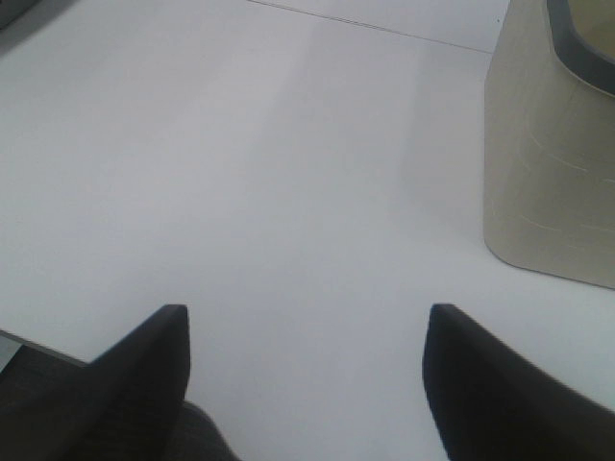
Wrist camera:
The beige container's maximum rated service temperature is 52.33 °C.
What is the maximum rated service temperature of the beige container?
52.33 °C
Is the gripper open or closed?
Open
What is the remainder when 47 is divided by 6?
5
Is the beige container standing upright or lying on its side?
Standing upright
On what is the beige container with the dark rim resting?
The beige container is resting on a white tabletop.
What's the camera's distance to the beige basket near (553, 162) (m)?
0.339 meters
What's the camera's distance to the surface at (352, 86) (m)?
0.592 meters
